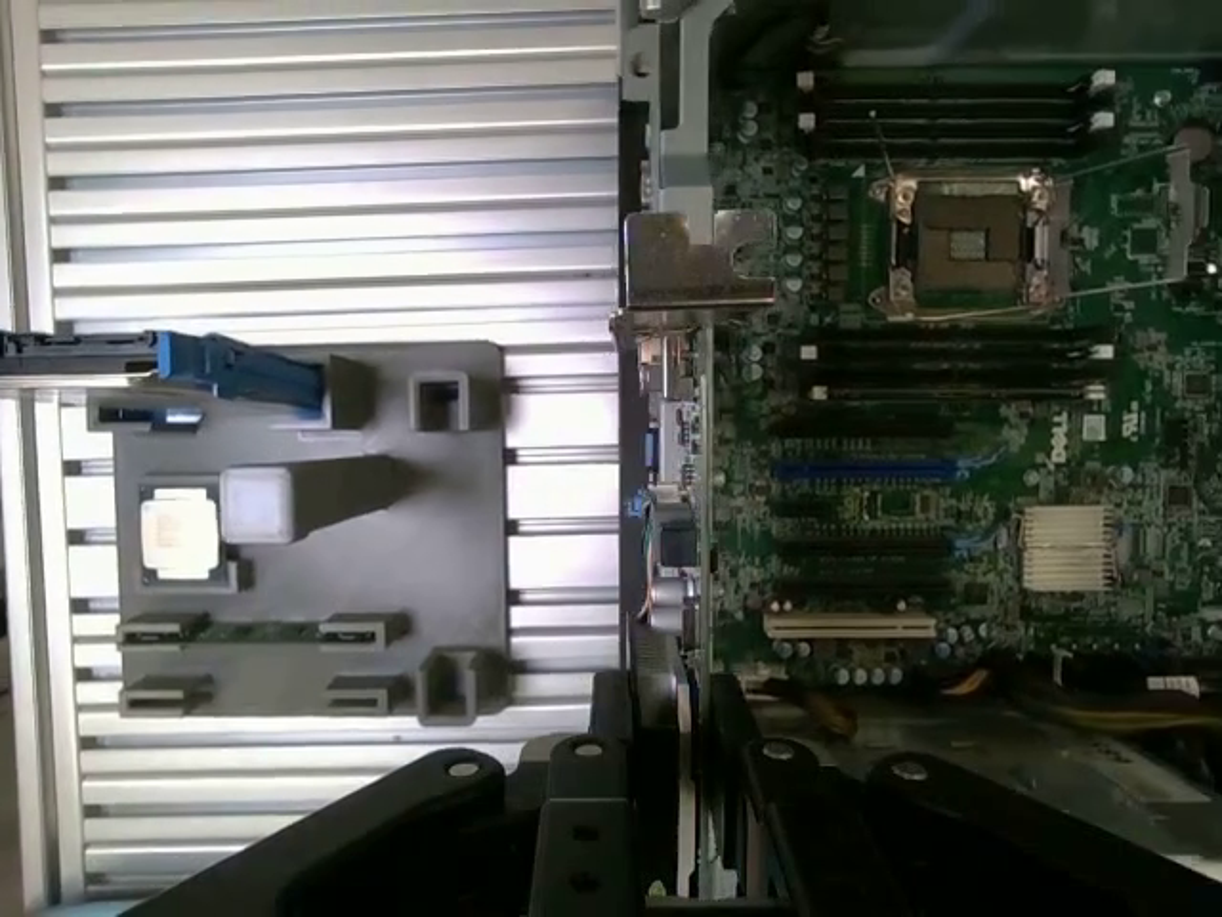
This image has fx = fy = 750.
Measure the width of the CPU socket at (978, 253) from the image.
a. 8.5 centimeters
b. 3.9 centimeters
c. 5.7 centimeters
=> a
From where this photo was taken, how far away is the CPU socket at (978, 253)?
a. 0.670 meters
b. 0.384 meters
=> b
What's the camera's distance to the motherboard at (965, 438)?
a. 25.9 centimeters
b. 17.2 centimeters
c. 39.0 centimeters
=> c
